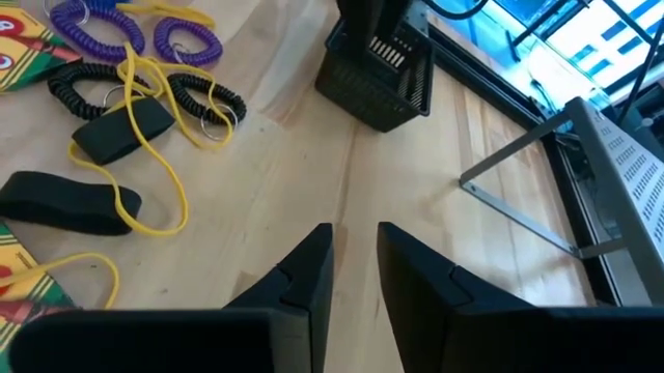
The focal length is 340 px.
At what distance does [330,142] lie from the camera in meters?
0.300

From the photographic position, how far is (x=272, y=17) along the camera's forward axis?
13.88 inches

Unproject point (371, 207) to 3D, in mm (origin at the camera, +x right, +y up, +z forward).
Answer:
(35, -18, 285)

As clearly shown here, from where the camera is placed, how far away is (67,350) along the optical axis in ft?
0.113

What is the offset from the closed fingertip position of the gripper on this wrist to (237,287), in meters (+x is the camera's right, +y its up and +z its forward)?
(-0.065, -0.041, 0.087)

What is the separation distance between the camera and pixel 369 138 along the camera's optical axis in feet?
1.087

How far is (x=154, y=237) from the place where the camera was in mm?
187

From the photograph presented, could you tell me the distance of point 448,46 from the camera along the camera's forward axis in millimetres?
524

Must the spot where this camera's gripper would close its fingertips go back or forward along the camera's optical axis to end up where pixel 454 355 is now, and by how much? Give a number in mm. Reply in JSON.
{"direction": "back", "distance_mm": 50}

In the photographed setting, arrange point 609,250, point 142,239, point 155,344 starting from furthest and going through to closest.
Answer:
1. point 609,250
2. point 142,239
3. point 155,344

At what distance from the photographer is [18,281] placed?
14.1 cm

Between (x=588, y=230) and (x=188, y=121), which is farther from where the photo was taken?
(x=588, y=230)

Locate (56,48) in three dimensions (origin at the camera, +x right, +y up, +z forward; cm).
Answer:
(-16.6, 8.4, 20.3)

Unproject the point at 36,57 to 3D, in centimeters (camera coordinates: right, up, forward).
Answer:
(-17.0, 7.4, 19.4)

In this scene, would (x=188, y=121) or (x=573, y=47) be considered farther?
(x=573, y=47)

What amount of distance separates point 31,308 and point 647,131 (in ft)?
12.474

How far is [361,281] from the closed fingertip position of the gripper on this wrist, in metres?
0.143

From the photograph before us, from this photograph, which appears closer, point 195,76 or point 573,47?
point 195,76

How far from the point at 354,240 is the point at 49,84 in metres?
0.215

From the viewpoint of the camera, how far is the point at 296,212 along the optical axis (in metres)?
0.243

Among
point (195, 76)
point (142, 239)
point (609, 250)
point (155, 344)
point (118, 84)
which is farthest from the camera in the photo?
point (609, 250)

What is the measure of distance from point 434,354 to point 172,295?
6.01 inches

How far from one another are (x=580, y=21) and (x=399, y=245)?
459.8cm

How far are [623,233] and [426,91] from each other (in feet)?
0.638

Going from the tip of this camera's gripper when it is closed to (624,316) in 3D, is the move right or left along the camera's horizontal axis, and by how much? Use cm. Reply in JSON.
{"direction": "right", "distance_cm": 2.1}

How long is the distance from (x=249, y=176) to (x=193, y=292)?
8.7cm

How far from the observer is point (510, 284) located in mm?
329
